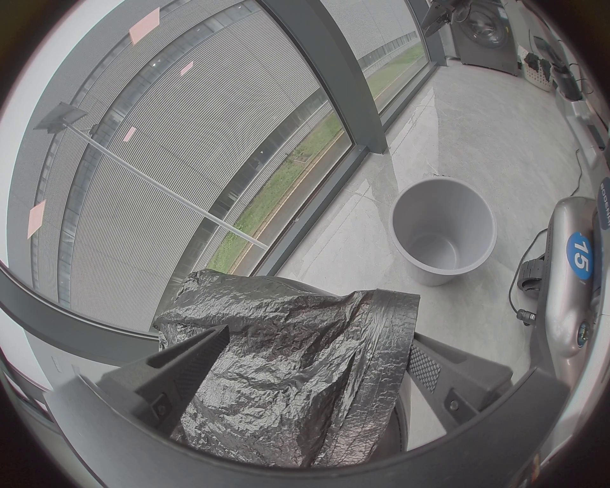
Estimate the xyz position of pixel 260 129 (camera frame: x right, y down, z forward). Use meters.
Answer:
(-0.156, -0.404, 0.491)

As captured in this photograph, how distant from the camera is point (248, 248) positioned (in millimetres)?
686

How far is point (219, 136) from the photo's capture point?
0.430 metres

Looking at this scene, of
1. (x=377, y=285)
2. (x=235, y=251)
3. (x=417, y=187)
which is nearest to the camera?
(x=417, y=187)

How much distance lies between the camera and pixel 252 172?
0.554 m

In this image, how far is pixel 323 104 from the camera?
56.2cm

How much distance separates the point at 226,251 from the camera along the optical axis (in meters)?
0.631

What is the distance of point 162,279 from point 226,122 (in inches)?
23.97

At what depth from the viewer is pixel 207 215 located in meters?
0.514

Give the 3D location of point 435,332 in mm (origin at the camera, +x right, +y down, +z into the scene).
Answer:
(359, 242, 346)

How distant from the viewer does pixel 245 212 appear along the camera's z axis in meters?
0.609

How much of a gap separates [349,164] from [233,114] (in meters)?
0.515

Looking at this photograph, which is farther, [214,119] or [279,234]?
[279,234]

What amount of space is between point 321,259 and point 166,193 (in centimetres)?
58.6

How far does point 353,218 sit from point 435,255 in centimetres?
32.2

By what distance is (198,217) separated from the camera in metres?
0.509

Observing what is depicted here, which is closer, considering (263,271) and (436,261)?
(436,261)

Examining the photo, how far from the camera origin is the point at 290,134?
563mm

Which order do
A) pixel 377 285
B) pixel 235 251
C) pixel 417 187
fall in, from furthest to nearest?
pixel 235 251
pixel 377 285
pixel 417 187

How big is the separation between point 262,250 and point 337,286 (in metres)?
0.368

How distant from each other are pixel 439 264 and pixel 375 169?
0.481 m

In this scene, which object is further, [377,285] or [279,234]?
[279,234]

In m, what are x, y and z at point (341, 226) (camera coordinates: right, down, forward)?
(0.146, -0.075, 0.640)
